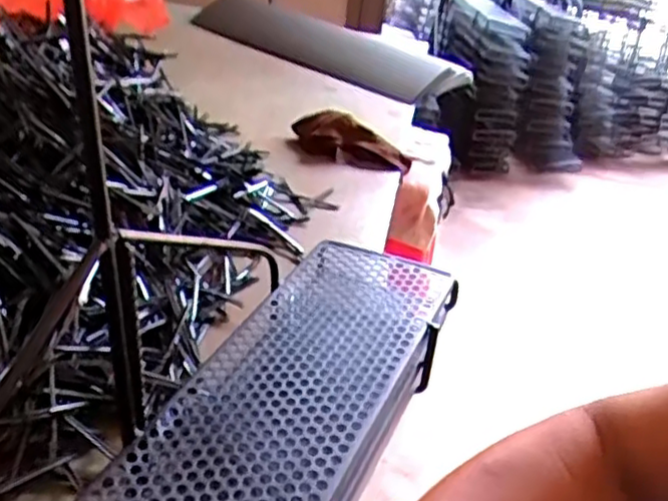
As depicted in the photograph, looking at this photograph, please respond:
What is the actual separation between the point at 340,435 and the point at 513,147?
176.1 cm

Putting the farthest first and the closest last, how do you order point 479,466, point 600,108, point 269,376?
point 600,108
point 269,376
point 479,466

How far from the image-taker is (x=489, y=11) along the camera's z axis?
164.9 centimetres

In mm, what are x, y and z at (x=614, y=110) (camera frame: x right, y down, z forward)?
(1000, -499, 2517)

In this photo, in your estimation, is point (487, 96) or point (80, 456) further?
point (487, 96)

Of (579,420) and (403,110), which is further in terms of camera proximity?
(403,110)

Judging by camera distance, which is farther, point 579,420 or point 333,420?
point 333,420

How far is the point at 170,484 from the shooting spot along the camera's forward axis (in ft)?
1.473

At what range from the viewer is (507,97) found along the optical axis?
1.983m

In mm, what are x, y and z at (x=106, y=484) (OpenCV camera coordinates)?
(-178, 184, 553)

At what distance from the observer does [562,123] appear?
220.2 cm

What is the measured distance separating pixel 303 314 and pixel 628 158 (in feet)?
7.247

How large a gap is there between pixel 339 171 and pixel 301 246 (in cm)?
19.0

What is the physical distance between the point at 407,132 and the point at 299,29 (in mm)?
302

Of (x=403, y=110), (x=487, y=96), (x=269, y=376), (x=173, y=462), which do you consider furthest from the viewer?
(x=487, y=96)

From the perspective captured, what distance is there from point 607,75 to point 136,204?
2189 mm

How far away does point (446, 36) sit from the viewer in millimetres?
1847

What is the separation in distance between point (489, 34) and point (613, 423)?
1577mm

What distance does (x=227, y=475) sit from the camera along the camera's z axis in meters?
0.464

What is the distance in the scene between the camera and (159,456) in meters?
0.468

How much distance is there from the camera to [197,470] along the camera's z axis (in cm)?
46.4

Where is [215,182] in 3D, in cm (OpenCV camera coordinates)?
(-14.6, -8.3, 86.7)

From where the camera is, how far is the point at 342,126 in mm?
1009
